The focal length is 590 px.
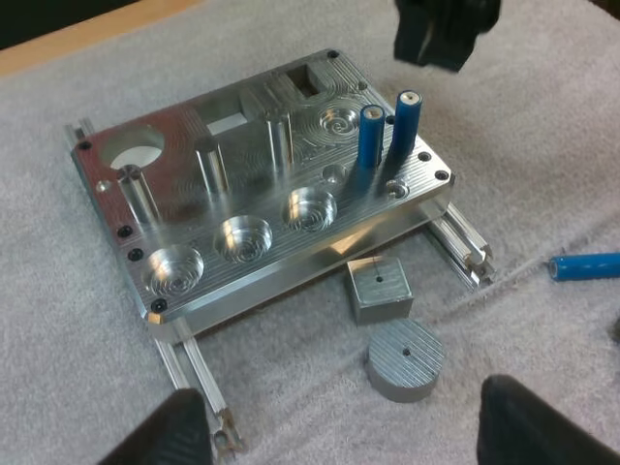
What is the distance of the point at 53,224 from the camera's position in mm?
492

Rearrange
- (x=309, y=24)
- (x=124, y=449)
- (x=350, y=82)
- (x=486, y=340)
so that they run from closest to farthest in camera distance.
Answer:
(x=124, y=449), (x=486, y=340), (x=350, y=82), (x=309, y=24)

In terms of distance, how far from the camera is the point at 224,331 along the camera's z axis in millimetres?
433

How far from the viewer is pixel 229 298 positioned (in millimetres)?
399

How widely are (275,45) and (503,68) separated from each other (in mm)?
235

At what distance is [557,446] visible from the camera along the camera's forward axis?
0.254 feet

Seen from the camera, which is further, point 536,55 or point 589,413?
point 536,55

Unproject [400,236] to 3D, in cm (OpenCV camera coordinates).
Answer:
(6.4, -0.5, 47.9)

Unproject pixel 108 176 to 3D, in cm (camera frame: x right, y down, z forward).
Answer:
(-16.0, -5.0, 44.6)

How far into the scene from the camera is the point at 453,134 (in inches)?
21.46

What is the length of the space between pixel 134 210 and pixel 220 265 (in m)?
0.073

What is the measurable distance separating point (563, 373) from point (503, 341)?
0.044 metres

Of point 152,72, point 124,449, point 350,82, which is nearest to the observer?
point 124,449

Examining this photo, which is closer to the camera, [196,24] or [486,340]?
[486,340]

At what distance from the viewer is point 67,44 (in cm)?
63.2

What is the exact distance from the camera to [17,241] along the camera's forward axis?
1.585ft

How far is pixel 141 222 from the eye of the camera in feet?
1.375

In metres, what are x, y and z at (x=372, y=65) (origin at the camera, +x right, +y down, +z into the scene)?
(0.051, -0.181, 0.603)

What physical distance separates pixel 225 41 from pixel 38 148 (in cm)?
22.0

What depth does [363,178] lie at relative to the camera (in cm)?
44.0

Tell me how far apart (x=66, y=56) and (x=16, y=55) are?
0.055 meters

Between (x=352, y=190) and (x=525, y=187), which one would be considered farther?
(x=525, y=187)

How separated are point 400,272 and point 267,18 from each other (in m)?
0.367
